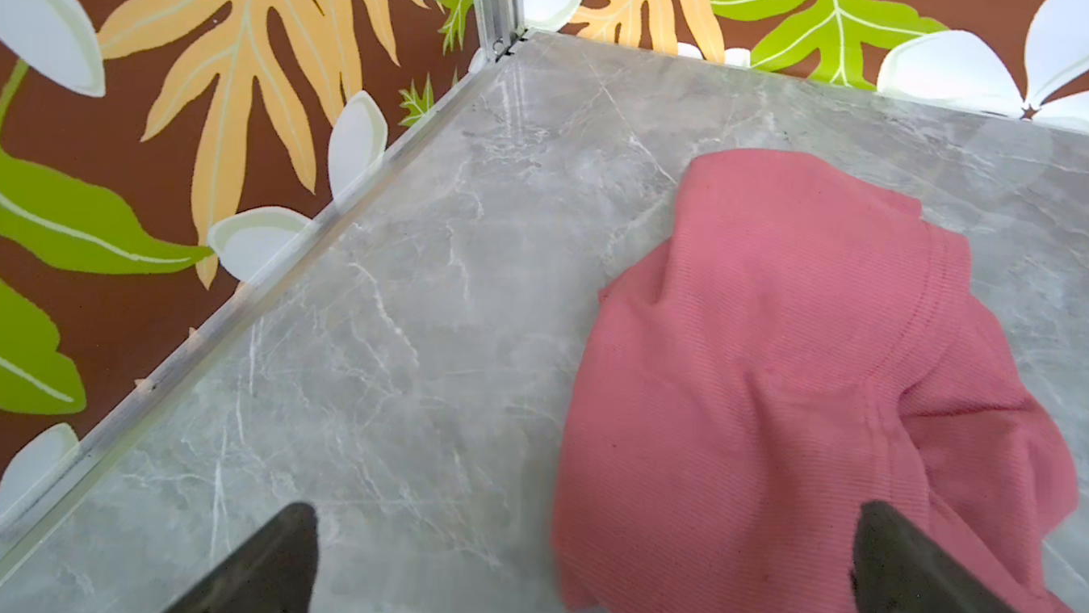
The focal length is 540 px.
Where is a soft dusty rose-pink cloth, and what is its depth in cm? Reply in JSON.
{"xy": [800, 377], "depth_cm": 23.2}
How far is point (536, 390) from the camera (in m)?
0.27
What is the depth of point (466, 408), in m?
0.26
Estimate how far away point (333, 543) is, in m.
0.22
